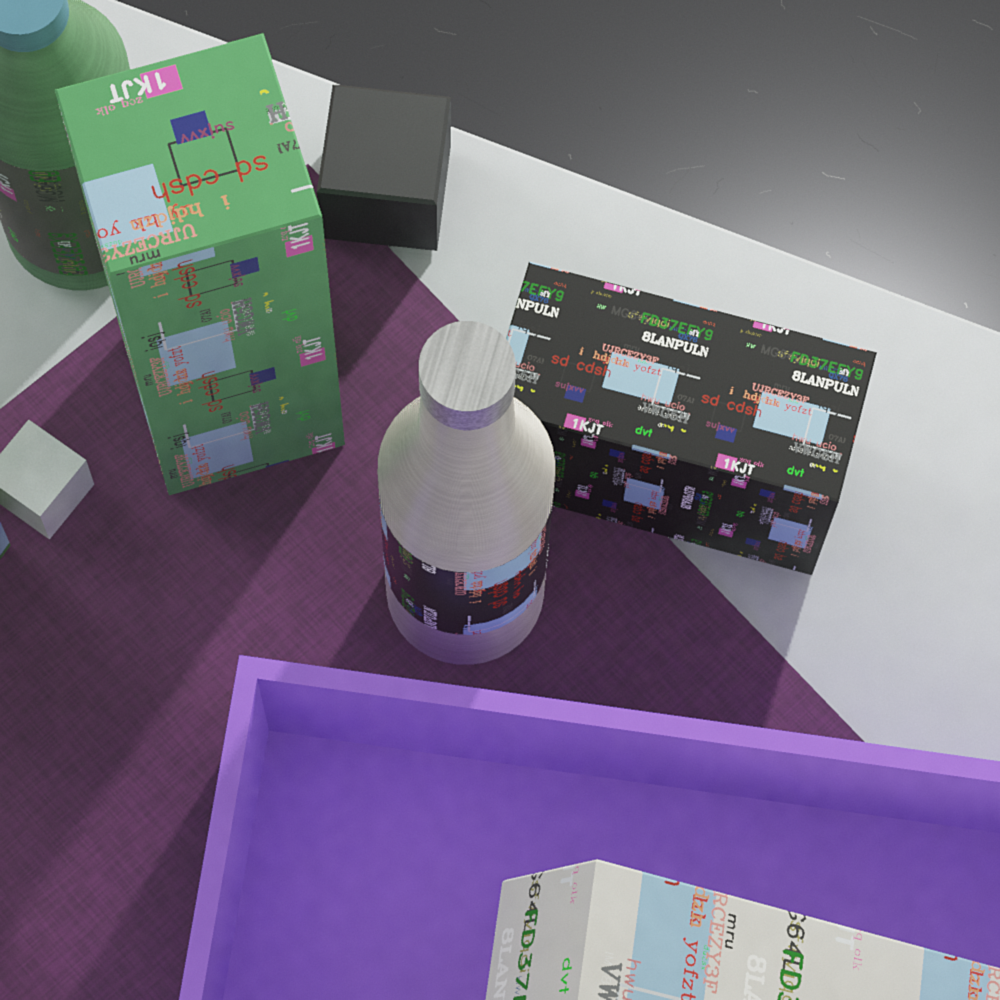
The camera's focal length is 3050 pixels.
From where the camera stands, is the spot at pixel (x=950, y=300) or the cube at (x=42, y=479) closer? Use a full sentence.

Of the spot at pixel (x=950, y=300) and the cube at (x=42, y=479), the camera is closer to the cube at (x=42, y=479).

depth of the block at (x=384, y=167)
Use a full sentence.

From where the picture was taken, the block at (x=384, y=167) is about 116.6 centimetres away.

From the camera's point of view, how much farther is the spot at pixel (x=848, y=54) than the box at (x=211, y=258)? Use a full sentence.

The spot at pixel (x=848, y=54) is more remote from the camera than the box at (x=211, y=258) by 100.3 centimetres.

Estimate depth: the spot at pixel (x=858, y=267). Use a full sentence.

The distance between the lens and the spot at pixel (x=858, y=267) is 193.4 centimetres.

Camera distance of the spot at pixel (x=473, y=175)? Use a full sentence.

From where the picture was taken, the spot at pixel (x=473, y=175) is about 121.8 centimetres away.

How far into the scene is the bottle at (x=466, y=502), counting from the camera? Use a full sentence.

Measured from the camera, the bottle at (x=466, y=502) is 99.9 centimetres away.

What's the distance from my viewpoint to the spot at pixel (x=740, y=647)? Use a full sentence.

The picture puts the spot at pixel (x=740, y=647) at a depth of 115.4 centimetres.

